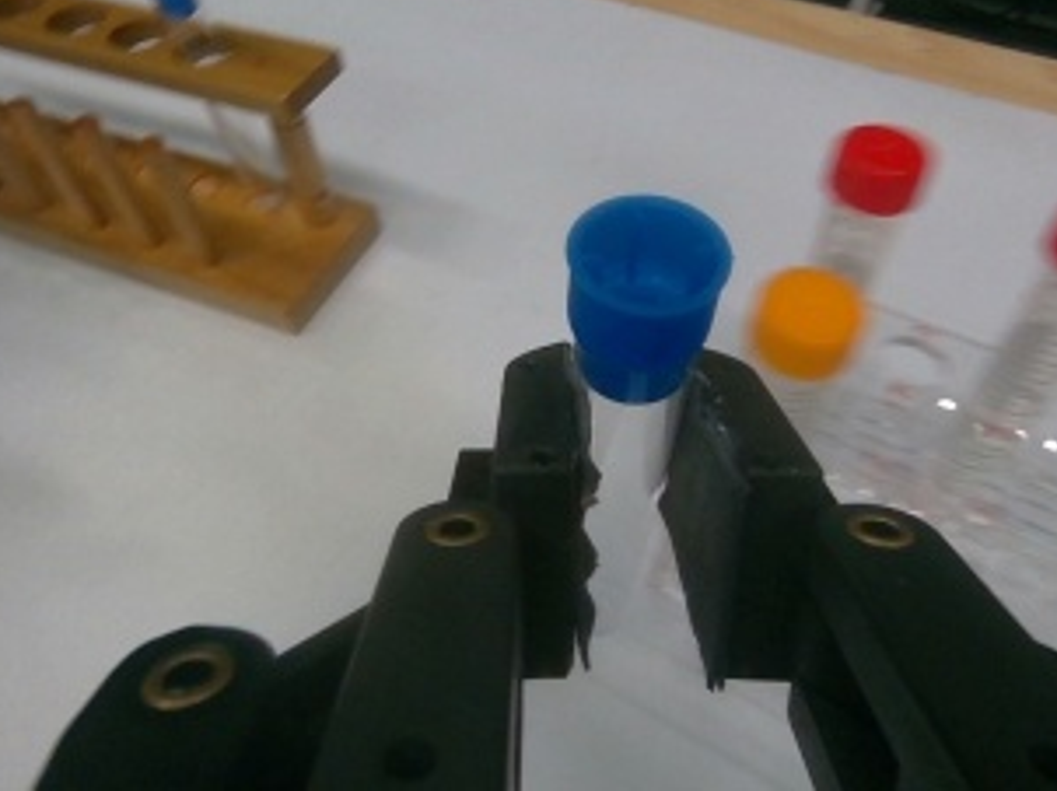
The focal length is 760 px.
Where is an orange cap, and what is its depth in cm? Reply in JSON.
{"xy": [810, 309], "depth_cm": 14.2}
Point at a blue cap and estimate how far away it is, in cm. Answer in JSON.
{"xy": [645, 250], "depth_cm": 7.0}
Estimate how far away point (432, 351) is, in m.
0.295
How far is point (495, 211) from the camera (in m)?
0.345
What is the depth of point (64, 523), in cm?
25.1
